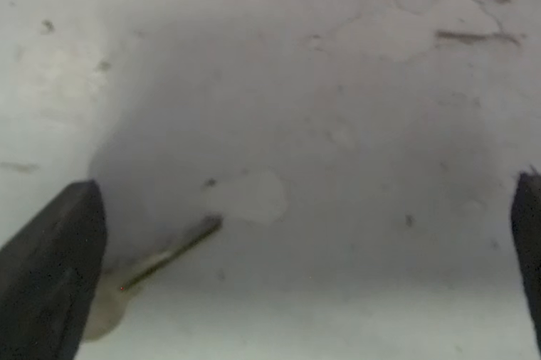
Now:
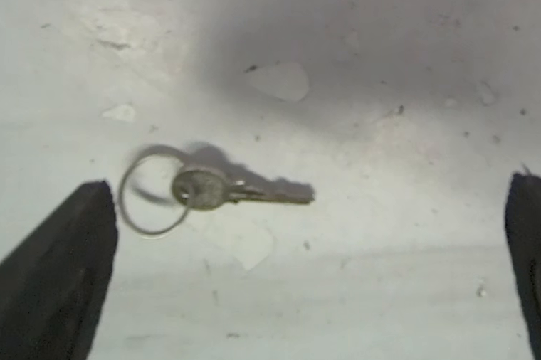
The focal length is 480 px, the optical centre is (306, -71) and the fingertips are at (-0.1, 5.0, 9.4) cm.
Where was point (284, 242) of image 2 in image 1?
out of view
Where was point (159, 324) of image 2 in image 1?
out of view
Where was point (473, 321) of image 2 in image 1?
out of view
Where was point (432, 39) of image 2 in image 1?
[445, 125]
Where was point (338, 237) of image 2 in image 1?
out of view
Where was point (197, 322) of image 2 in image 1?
out of view
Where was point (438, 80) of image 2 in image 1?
[455, 179]
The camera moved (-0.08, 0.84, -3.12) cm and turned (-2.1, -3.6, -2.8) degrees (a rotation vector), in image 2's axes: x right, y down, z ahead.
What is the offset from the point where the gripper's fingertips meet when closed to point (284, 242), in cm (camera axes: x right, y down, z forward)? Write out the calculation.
Match in image 1: out of view, so can't triangulate
Estimated depth ≈ 13.9 cm
Right of the camera ≈ -0.6 cm
Down from the camera ≈ 8.5 cm
From the fingertips = (right, down, depth) - fingertips = (-0.6, 8.5, 13.9) - (-0.1, 5.0, 9.4) = (-0.5, 3.5, 4.5) cm
Between the fingers? no
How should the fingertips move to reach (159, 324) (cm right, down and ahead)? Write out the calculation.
Match in image 1: out of view, so can't triangulate
Estimated depth ≈ 14.3 cm
Right of the camera ≈ -4.4 cm
Down from the camera ≈ 11.1 cm
From the fingertips = (right, down, depth) - fingertips = (-4.4, 11.1, 14.3) - (-0.1, 5.0, 9.4) = (-4.3, 6.1, 4.9) cm
Between the fingers? no
